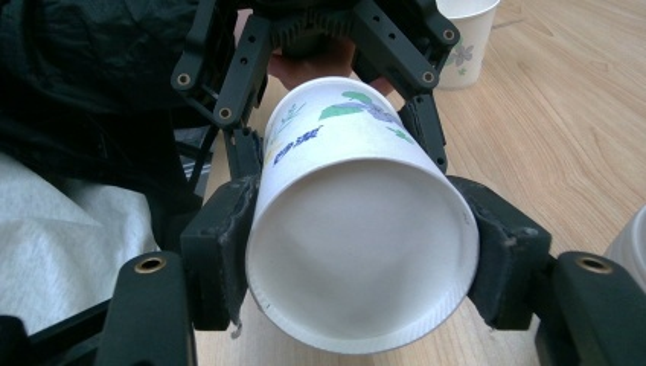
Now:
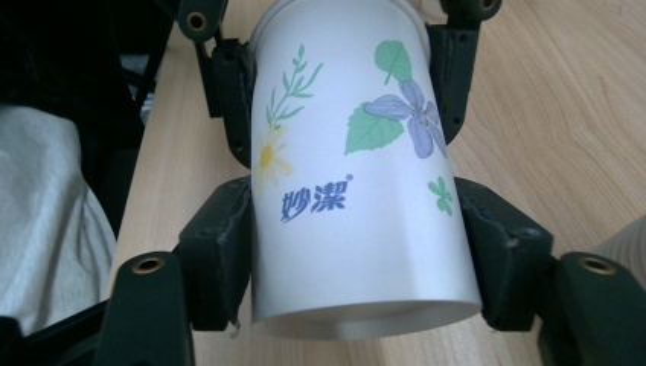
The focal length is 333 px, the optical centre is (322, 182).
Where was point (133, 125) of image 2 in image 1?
[187, 196]
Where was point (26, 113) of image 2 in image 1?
[112, 190]
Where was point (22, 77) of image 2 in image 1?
[111, 161]
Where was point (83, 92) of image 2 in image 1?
[152, 168]
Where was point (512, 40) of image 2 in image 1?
[509, 101]
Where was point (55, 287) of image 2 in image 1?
hidden
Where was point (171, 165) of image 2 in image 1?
hidden
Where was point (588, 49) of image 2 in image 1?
[579, 104]
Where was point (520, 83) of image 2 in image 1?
[518, 137]
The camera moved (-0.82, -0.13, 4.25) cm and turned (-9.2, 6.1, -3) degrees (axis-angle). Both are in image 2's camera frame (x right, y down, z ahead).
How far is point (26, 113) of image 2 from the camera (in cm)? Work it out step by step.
Same point in image 1: (112, 190)
Lens distortion: small
With the camera's turn undone = (112, 190) rotated by (9.2, -6.1, 3) degrees = (57, 122)
Parallax in x = 57 − 26 = 31 px
Pixels from centre = 57 − 322 = -265 px
Depth = (focal length × move right − pixels from centre × move ahead) ÷ parallax = (333 × (-0.82) − (-265) × 4.25) ÷ 31 = (-273.06 − (-1126.25)) ÷ 31 = 853.19 ÷ 31 = 27.5 cm
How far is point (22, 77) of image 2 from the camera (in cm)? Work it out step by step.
Same point in image 1: (111, 161)
Lens distortion: small
With the camera's turn undone = (111, 161) rotated by (9.2, -6.1, 3) degrees = (54, 89)
Parallax in x = 54 − 22 = 32 px
Pixels from centre = 54 − 322 = -268 px
Depth = (focal length × move right − pixels from centre × move ahead) ÷ parallax = (333 × (-0.82) − (-268) × 4.25) ÷ 32 = (-273.06 − (-1139)) ÷ 32 = 865.94 ÷ 32 = 27.1 cm
